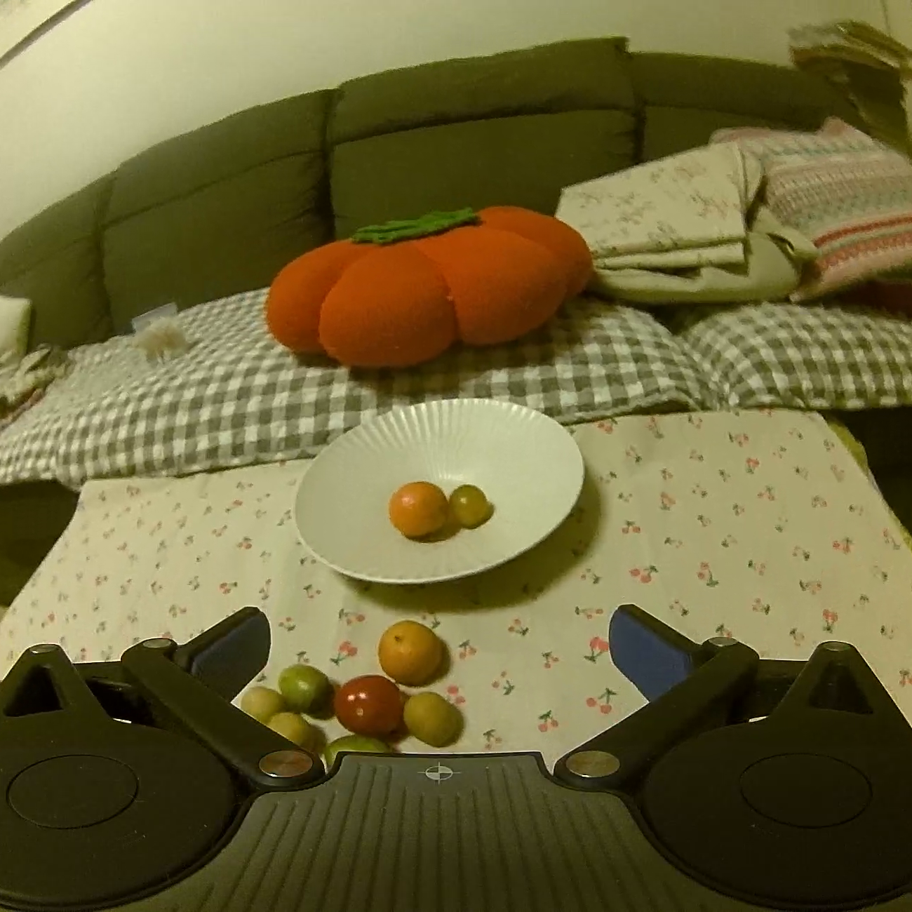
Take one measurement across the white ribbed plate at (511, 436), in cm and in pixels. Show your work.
True size ≈ 21.0 cm
Opposite edges: (293, 514), (584, 469)
Size in pixels = √((584 - 293)² + (514 - 469)²) = 294 px
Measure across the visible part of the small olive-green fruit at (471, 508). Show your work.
True size ≈ 3.1 cm
Opposite edges: (458, 487), (481, 524)
Size in pixels = √((481 - 458)² + (524 - 487)²) = 44 px
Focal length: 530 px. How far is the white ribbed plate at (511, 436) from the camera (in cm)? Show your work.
Depth = focal length × true size / size in pixels = 530 × 21.0 / 294 = 37.9 cm
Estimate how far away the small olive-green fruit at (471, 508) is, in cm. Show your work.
Depth = focal length × true size / size in pixels = 530 × 3.1 / 44 = 37.3 cm
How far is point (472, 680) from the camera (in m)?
0.281
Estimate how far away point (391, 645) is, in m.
0.283
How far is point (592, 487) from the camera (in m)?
0.397
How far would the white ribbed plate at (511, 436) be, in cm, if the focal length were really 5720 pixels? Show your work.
Depth = focal length × true size / size in pixels = 5720 × 21.0 / 294 = 408.6 cm
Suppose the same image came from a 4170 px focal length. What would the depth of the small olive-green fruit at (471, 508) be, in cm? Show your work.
Depth = focal length × true size / size in pixels = 4170 × 3.1 / 44 = 293.8 cm
